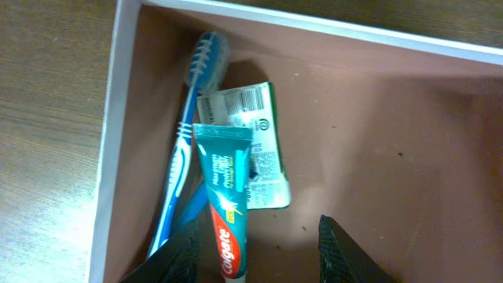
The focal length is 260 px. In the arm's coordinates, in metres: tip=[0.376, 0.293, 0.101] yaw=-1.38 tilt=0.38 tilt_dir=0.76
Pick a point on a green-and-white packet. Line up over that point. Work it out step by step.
Green-and-white packet: pixel (241, 106)
Where the gripper would land: (274, 180)
Error right in the image ≈ -0.022 m
Error up in the image ≈ 0.050 m
Image right, in the arm's axes = (cos(yaw), sin(yaw)) = (cos(-1.38), sin(-1.38)) = (0.190, -0.982)
Image up, in the arm's axes = (-sin(yaw), cos(yaw)) = (0.982, 0.190)
Move = error right · image right + error up · image up = -0.022 · (0.190, -0.982) + 0.050 · (0.982, 0.190) = (0.045, 0.031) m
Target = tip + move = (0.376, 0.293) + (0.045, 0.031) = (0.421, 0.324) m
Distance to move = √(0.045² + 0.031²) = 0.055 m
Lined up to begin with (within 0.02 m)? 0.055 ≥ 0.02, so no
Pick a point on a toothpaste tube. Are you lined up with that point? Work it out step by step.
Toothpaste tube: pixel (224, 141)
Where the gripper would land: (274, 180)
Error right in the image ≈ -0.025 m
Error up in the image ≈ 0.028 m
Image right, in the arm's axes = (cos(yaw), sin(yaw)) = (cos(-1.38), sin(-1.38)) = (0.190, -0.982)
Image up, in the arm's axes = (-sin(yaw), cos(yaw)) = (0.982, 0.190)
Move = error right · image right + error up · image up = -0.025 · (0.190, -0.982) + 0.028 · (0.982, 0.190) = (0.023, 0.030) m
Target = tip + move = (0.376, 0.293) + (0.023, 0.030) = (0.399, 0.323) m
Distance to move = √(0.023² + 0.030²) = 0.038 m
Lined up (within 0.02 m)? 0.038 ≥ 0.02, so no
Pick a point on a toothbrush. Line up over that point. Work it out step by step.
Toothbrush: pixel (208, 61)
Where the gripper would land: (274, 180)
Error right in the image ≈ -0.038 m
Error up in the image ≈ 0.076 m
Image right, in the arm's axes = (cos(yaw), sin(yaw)) = (cos(-1.38), sin(-1.38)) = (0.190, -0.982)
Image up, in the arm's axes = (-sin(yaw), cos(yaw)) = (0.982, 0.190)
Move = error right · image right + error up · image up = -0.038 · (0.190, -0.982) + 0.076 · (0.982, 0.190) = (0.067, 0.052) m
Target = tip + move = (0.376, 0.293) + (0.067, 0.052) = (0.443, 0.345) m
Distance to move = √(0.067² + 0.052²) = 0.085 m
Lined up to begin with (within 0.02 m)? 0.085 ≥ 0.02, so no
